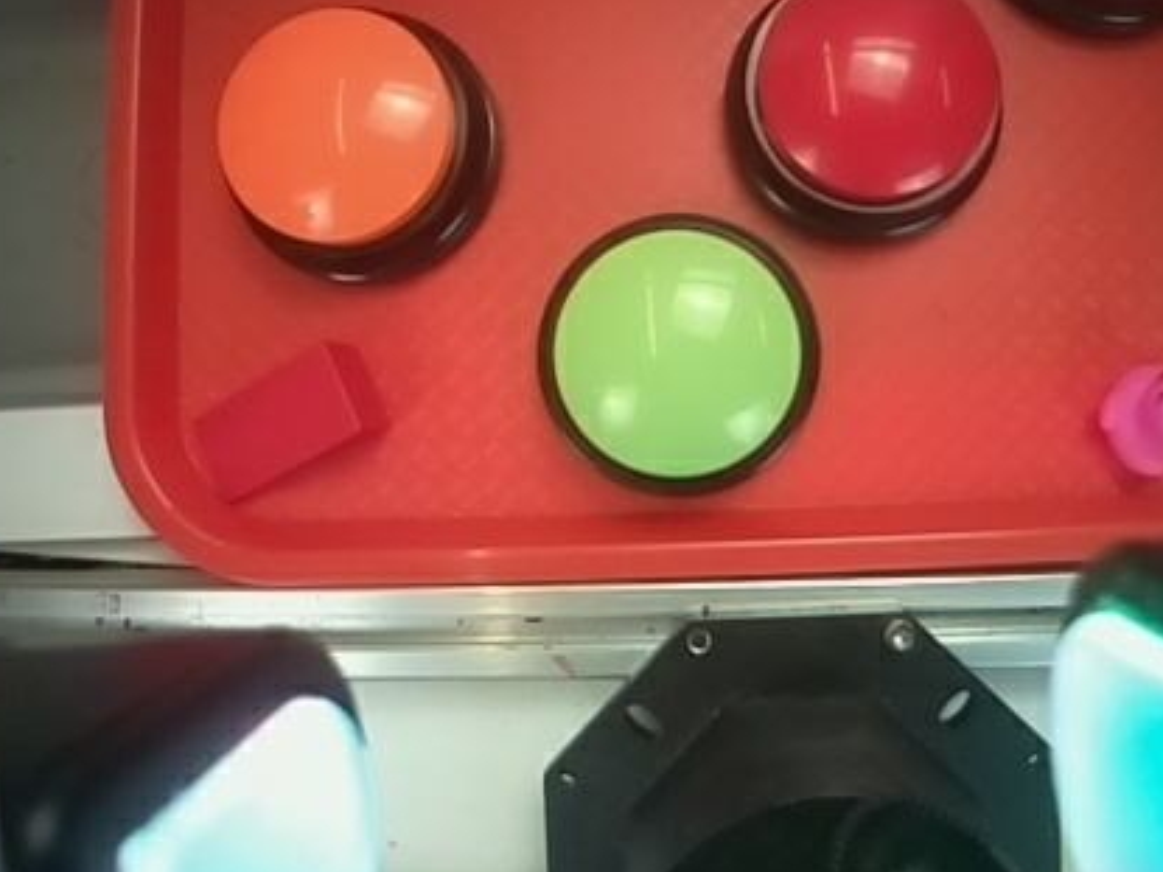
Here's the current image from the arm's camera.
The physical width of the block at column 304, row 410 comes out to one inch.
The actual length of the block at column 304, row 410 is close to two inches.
